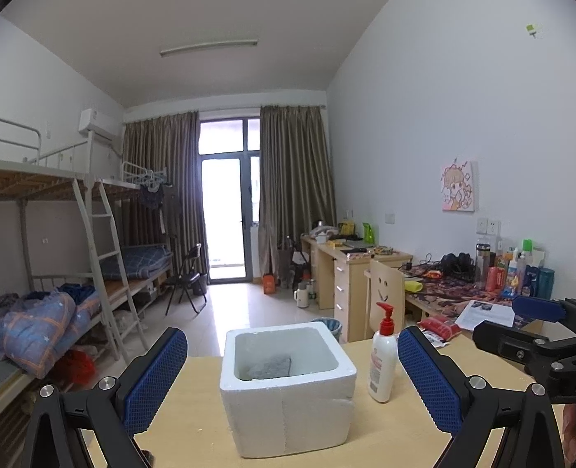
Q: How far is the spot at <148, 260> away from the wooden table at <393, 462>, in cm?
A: Roughly 335.2 centimeters.
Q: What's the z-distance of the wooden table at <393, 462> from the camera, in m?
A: Roughly 0.240 meters.
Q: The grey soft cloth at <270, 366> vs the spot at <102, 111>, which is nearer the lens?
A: The grey soft cloth at <270, 366>.
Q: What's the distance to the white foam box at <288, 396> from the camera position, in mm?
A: Roughly 267 millimeters.
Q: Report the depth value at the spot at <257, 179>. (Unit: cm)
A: Roughly 384.5 centimeters.
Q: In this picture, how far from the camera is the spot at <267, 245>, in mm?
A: Roughly 3746 millimeters.
